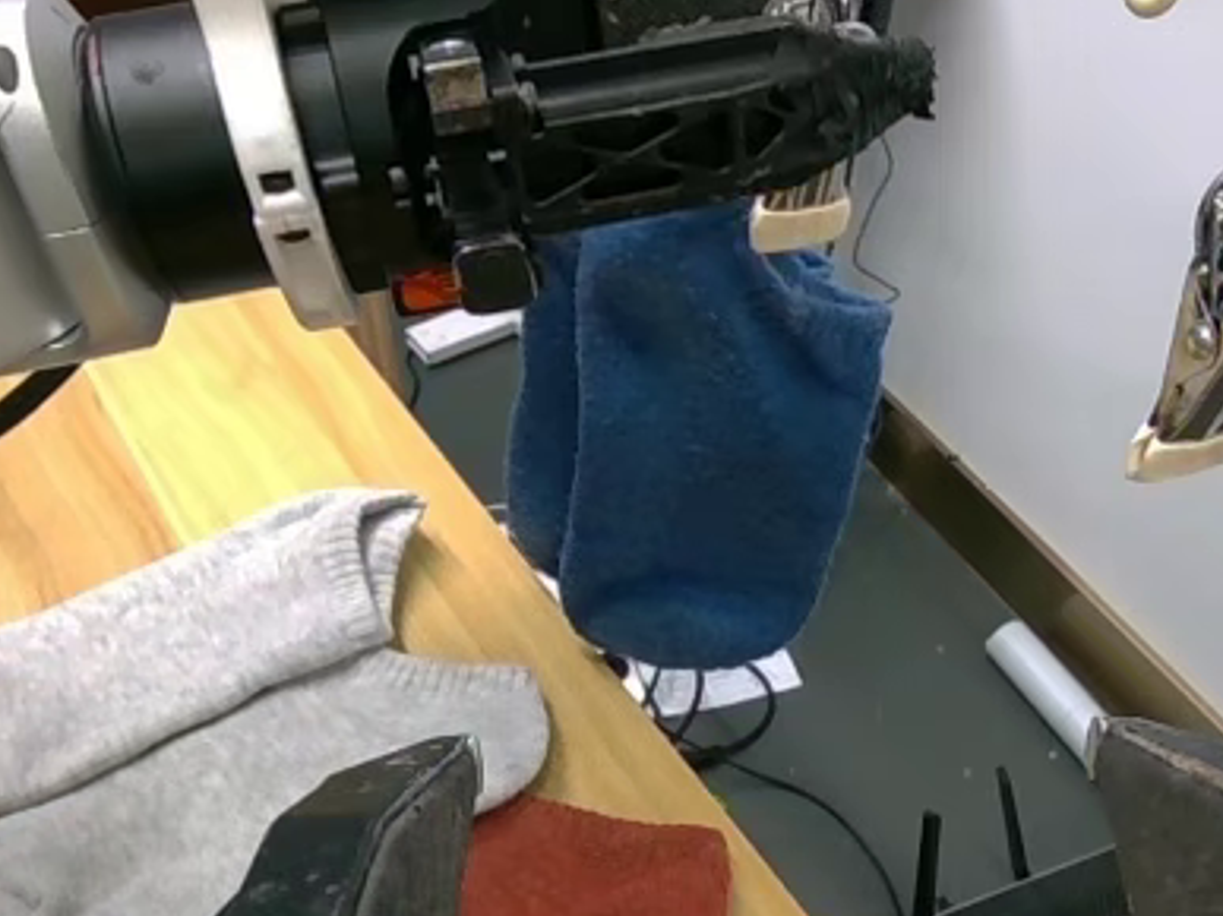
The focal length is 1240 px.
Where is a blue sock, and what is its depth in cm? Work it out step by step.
Location: (728, 358)
Opposite edges: (577, 428), (864, 446)
Apparent size = sqrt((864 - 577)**2 + (446 - 428)**2) = 288 px
Actual size ~ 8.6 cm
Depth = focal length * actual size / apparent size = 1240 * 8.6 / 288 = 37.0 cm
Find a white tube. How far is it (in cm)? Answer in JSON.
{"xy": [1016, 649], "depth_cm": 123.0}
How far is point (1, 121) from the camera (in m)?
0.188
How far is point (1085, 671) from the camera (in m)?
1.242
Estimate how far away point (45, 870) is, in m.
0.336
